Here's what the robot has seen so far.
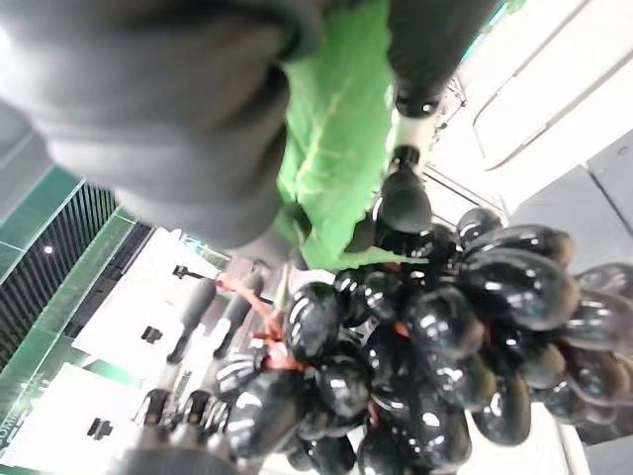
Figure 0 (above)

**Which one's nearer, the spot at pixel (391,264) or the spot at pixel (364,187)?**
The spot at pixel (364,187).

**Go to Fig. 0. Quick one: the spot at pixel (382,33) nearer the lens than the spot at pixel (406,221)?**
Yes.

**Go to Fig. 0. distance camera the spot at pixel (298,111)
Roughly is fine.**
~84 mm.

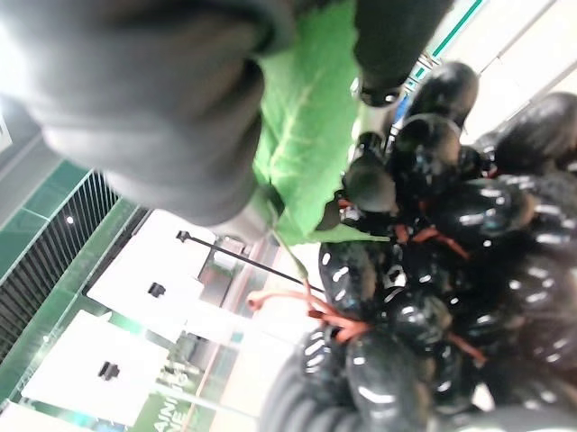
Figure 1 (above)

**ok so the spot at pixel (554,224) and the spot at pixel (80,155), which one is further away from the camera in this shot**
The spot at pixel (554,224).

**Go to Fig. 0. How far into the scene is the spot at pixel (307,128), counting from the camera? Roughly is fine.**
~86 mm.

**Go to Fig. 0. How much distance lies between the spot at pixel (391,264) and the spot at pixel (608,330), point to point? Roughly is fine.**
~65 mm.

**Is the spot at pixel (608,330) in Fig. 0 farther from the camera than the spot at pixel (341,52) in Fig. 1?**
Yes.

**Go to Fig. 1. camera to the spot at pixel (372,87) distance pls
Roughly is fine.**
~91 mm.

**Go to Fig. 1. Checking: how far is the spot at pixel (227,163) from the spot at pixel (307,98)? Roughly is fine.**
~34 mm.

